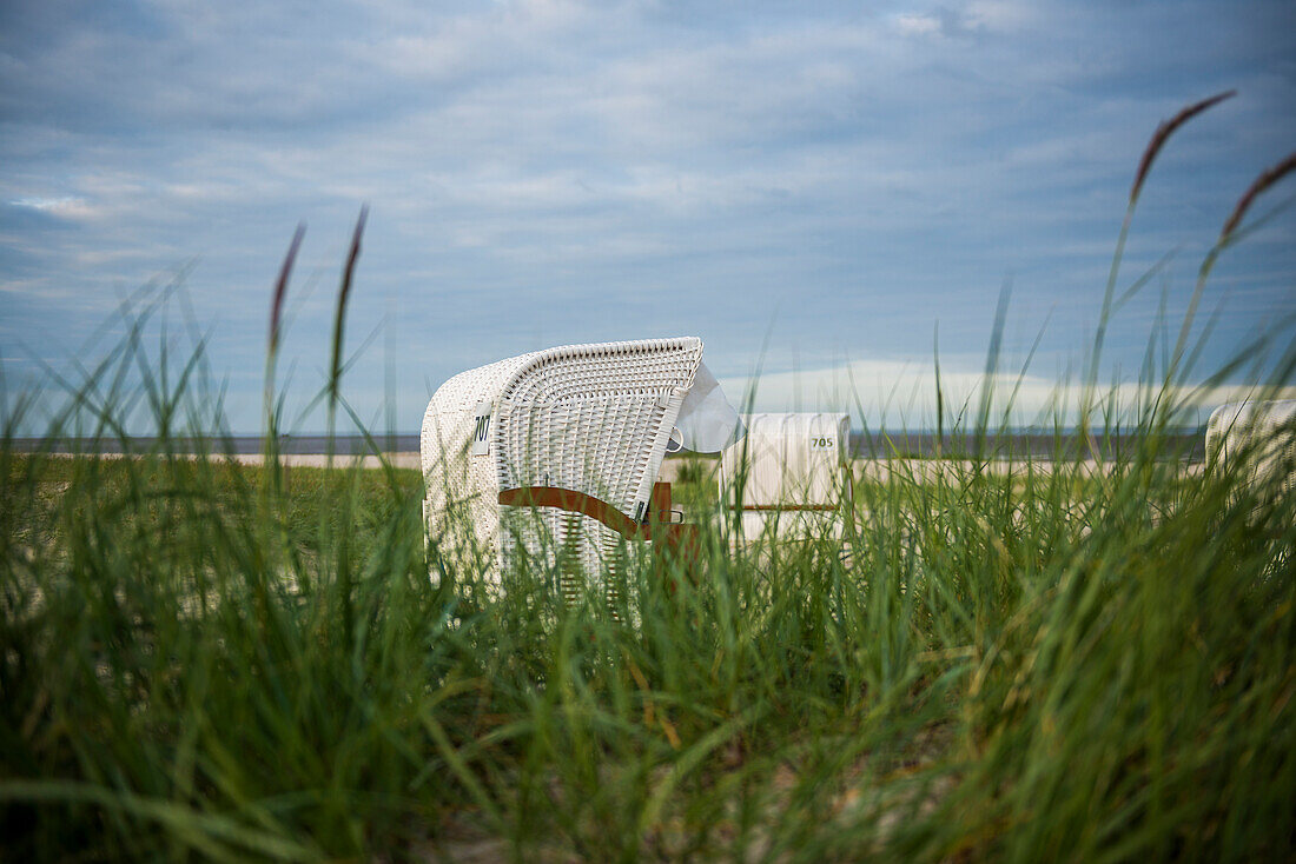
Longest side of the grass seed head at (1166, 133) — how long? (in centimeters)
18
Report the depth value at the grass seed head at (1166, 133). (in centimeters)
144
